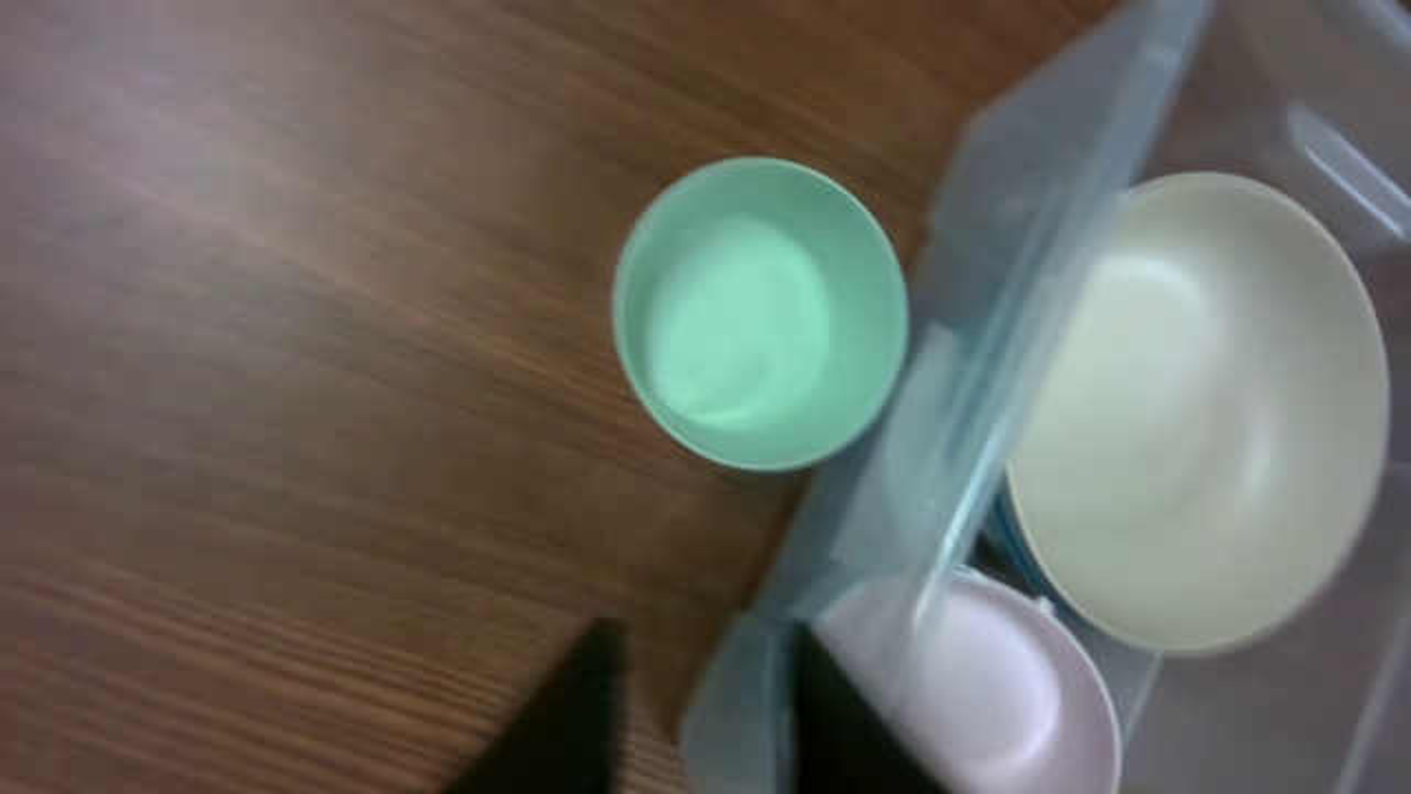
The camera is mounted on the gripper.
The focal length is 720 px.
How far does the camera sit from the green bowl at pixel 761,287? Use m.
0.323 m

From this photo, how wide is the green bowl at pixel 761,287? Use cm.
12.0 cm

